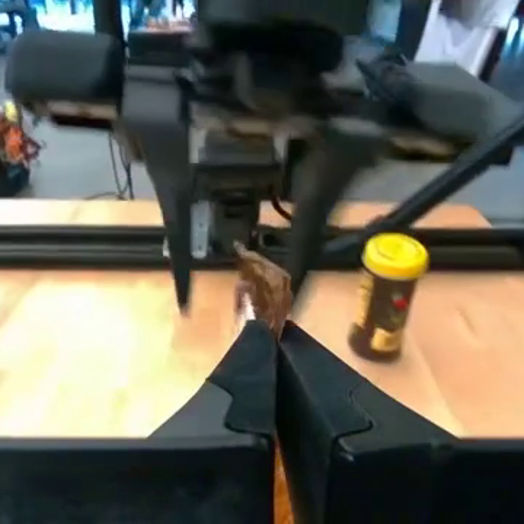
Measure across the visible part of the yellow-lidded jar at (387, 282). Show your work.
Physical size ≈ 11.3 cm
Edge pixels: (365, 355), (403, 234)
Apparent size = sqrt((403 - 365)^2 + (355 - 234)^2) = 127 px
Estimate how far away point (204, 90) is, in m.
0.181
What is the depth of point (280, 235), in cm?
56.9
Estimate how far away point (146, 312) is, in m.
0.485
